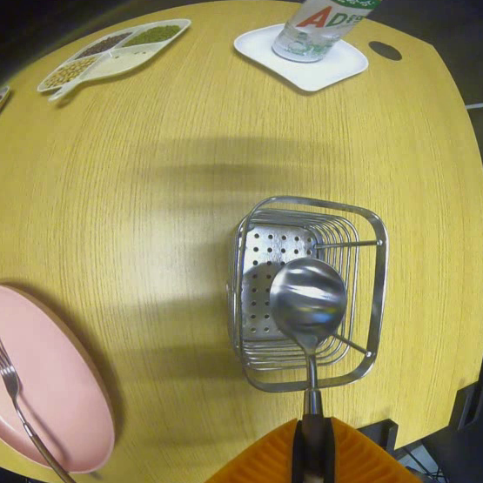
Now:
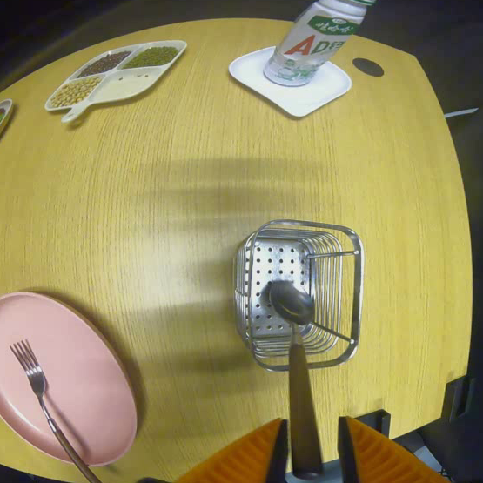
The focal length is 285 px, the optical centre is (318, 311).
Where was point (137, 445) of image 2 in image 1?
[117, 452]
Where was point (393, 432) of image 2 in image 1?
[399, 443]
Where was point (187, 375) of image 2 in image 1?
[170, 380]
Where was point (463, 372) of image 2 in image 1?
[475, 378]
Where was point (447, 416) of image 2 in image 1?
[455, 425]
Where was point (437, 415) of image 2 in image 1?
[445, 424]
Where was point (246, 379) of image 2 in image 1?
[237, 384]
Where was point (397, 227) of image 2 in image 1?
[415, 218]
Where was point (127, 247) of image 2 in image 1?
[105, 233]
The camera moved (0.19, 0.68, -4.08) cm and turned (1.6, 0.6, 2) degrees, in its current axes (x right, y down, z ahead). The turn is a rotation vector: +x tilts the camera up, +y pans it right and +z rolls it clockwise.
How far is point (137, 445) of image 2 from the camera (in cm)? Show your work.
In image 1: (117, 452)
Lens distortion: too large to triangulate
Depth ~ 23.5 cm
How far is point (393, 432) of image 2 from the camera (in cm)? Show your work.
In image 1: (399, 443)
Lens distortion: too large to triangulate
Depth ~ 38.9 cm
